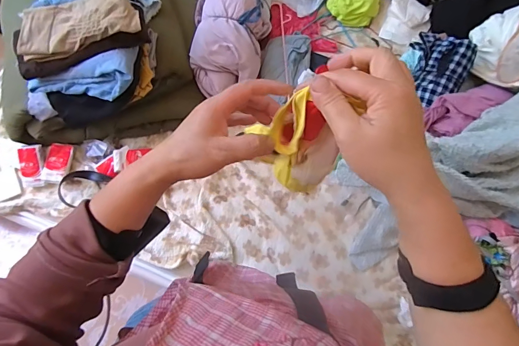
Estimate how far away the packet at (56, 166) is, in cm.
91.9
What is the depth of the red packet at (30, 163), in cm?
90.1
